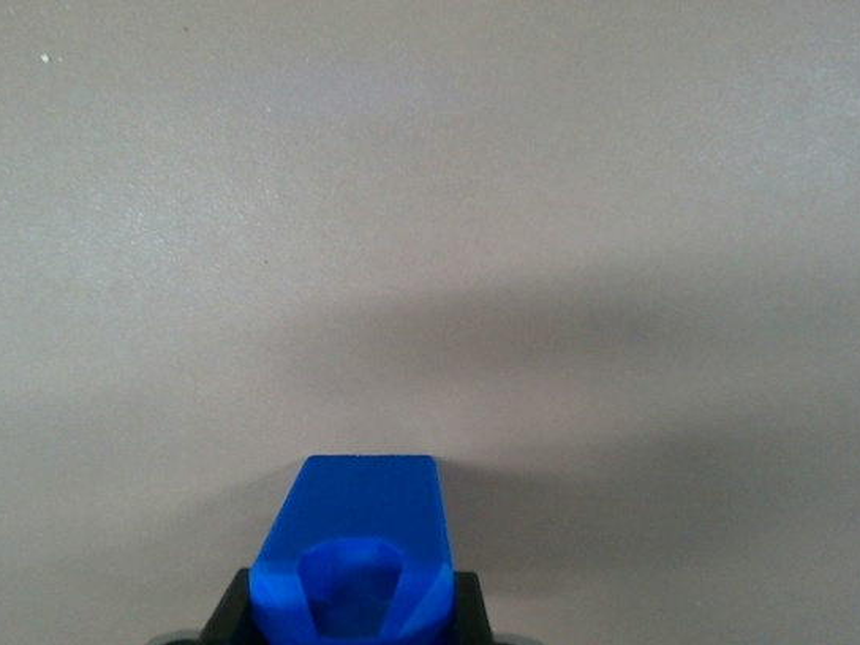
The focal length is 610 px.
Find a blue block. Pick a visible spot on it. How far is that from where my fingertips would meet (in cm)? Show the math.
Where the fingertips would meet: pixel (365, 589), depth ≈ 15.5 cm
Blue block: pixel (353, 569), depth ≈ 14.9 cm
Forward = object depth - fingertip depth = 14.9 - 15.5 = -0.6 cm
Right of the fingertips ≈ -0.3 cm
Down from the fingertips ≈ -0.7 cm
Total distance = √(forward² + right² + down²) = √((-0.6)² + (-0.3)² + (-0.7)²) = 1.0 cm
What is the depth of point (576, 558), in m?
0.218
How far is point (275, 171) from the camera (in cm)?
19.5
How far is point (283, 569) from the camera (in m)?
0.136
